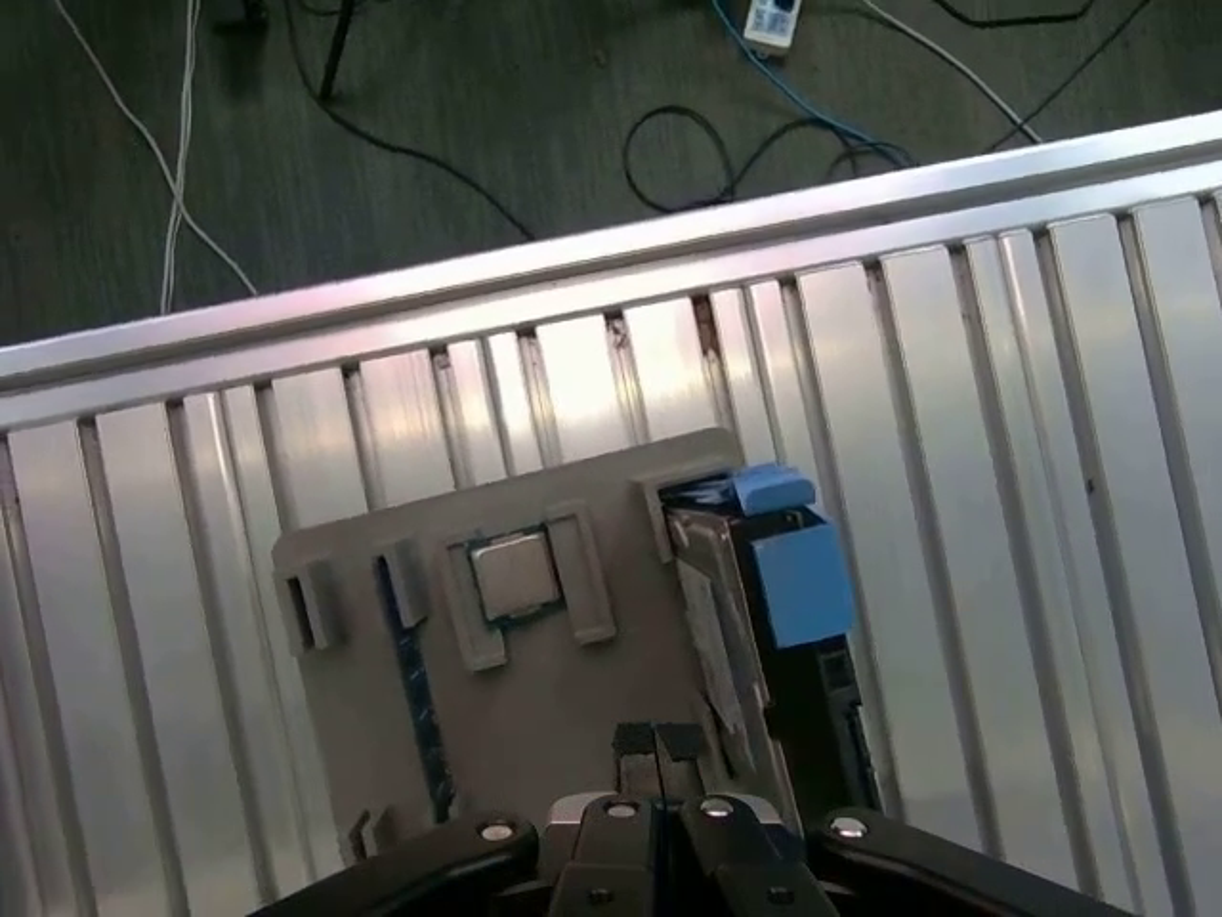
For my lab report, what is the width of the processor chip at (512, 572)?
32 mm
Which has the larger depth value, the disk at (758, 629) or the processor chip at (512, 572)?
the processor chip
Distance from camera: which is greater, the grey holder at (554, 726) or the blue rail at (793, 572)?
the grey holder
